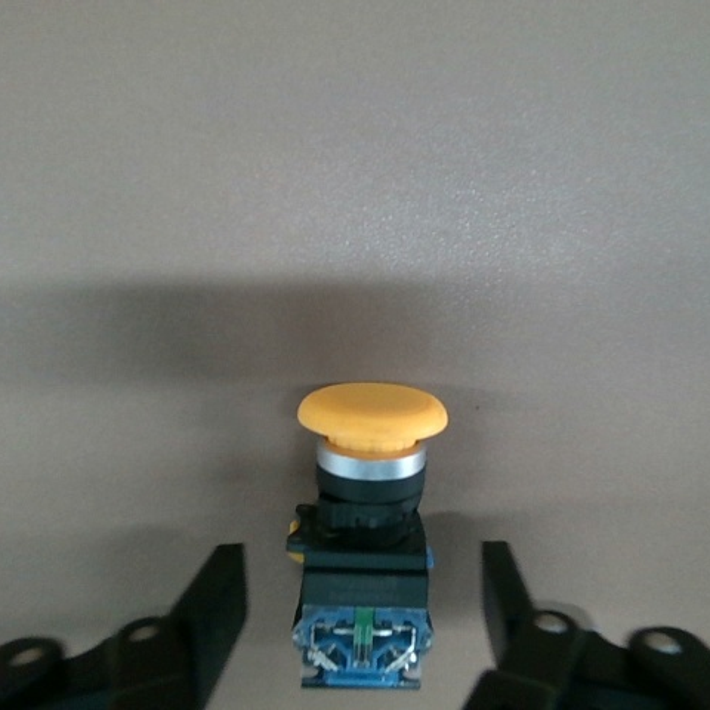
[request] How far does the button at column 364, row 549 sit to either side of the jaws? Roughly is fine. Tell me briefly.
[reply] Looks like 2 millimeters to the right.
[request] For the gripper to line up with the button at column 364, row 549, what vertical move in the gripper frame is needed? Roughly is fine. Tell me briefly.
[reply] It's 15 millimeters up.
